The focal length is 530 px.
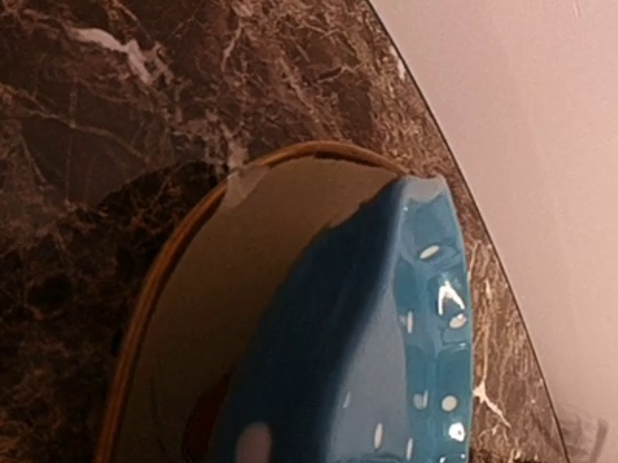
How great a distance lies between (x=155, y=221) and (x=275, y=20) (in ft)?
0.28

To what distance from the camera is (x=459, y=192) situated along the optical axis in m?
0.29

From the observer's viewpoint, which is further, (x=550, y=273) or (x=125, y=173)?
(x=550, y=273)

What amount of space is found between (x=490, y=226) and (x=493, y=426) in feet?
0.48

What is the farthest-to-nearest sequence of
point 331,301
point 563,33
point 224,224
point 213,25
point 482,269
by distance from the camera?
1. point 482,269
2. point 563,33
3. point 213,25
4. point 224,224
5. point 331,301

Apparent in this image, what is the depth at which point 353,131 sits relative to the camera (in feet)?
0.68

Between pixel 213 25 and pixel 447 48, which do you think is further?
pixel 447 48

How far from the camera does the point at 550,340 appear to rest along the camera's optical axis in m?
0.49

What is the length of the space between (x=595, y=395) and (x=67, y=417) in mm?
637

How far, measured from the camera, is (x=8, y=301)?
99mm

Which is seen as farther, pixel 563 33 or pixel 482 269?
pixel 482 269

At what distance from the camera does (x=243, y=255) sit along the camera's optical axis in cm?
11.7

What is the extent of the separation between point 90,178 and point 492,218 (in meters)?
0.31

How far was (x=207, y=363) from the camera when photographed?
4.30 inches

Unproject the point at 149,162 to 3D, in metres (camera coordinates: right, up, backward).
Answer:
(-0.040, 0.018, -0.130)

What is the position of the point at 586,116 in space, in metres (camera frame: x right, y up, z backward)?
(0.154, 0.066, -0.265)

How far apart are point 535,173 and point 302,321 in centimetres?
28.4

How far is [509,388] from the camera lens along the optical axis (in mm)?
386

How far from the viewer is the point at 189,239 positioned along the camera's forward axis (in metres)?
0.11

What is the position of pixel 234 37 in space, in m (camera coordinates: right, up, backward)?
(-0.022, 0.060, -0.156)

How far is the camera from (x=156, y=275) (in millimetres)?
102

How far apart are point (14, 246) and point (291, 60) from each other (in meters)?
0.11

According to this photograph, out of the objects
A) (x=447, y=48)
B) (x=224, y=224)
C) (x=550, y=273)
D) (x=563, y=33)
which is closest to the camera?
(x=224, y=224)
